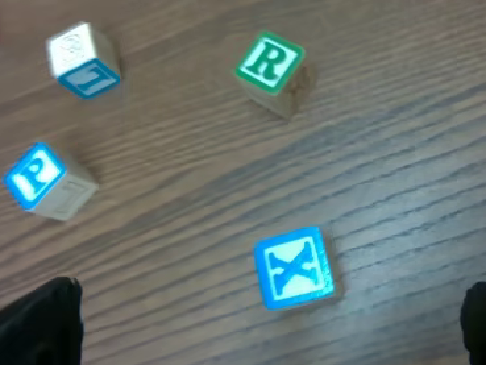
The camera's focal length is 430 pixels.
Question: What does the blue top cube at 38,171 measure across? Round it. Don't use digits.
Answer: Three centimetres.

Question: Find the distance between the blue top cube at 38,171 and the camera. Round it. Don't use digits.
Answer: Twenty-three centimetres.

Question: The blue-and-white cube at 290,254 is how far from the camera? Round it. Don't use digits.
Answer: Eighteen centimetres.

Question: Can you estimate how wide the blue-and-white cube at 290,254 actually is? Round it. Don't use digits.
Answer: Three centimetres.

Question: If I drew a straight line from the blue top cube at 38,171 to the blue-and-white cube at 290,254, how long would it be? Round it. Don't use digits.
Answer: Fifteen centimetres.

